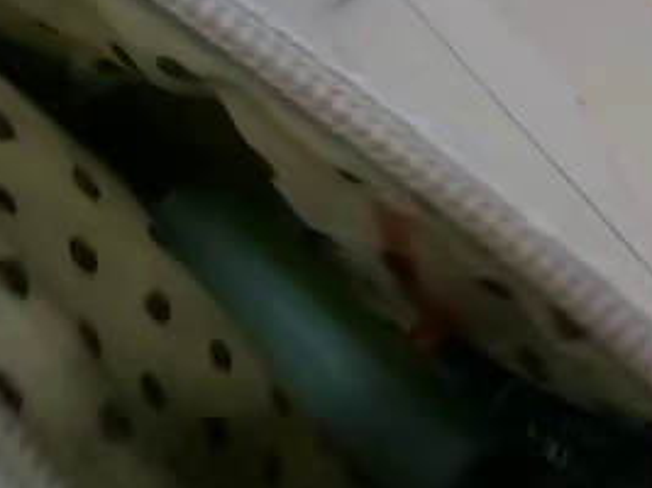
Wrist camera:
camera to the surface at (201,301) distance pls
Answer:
around 4.3 inches
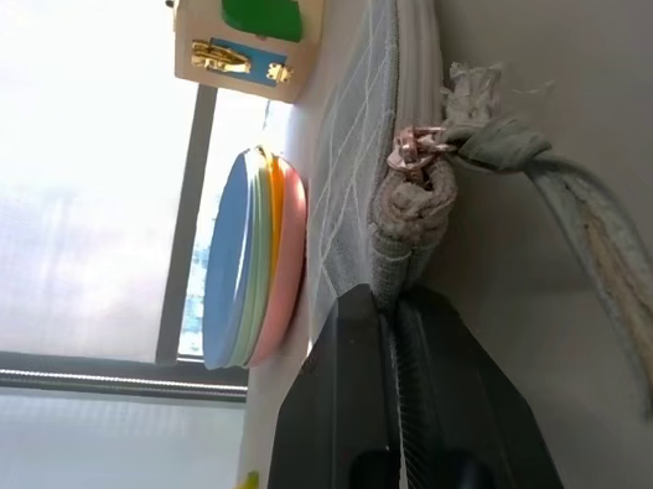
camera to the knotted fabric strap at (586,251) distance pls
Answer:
around 3.0 inches
